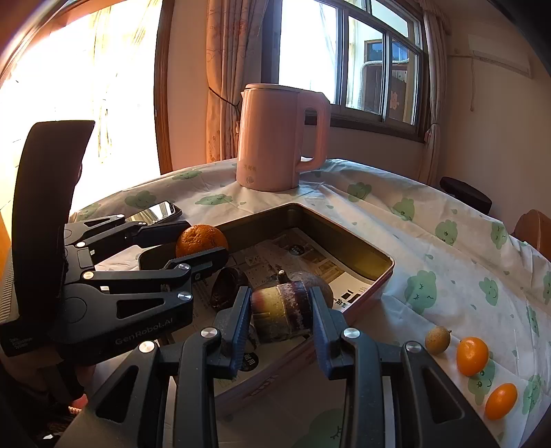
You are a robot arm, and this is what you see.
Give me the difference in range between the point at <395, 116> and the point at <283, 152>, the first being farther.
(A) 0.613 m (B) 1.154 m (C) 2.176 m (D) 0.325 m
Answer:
B
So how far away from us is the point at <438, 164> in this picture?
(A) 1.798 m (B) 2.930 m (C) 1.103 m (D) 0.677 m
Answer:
A
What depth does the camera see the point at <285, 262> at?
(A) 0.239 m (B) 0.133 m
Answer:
A
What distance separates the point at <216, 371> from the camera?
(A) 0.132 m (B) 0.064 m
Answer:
B
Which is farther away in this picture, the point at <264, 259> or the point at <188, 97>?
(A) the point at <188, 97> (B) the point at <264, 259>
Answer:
A
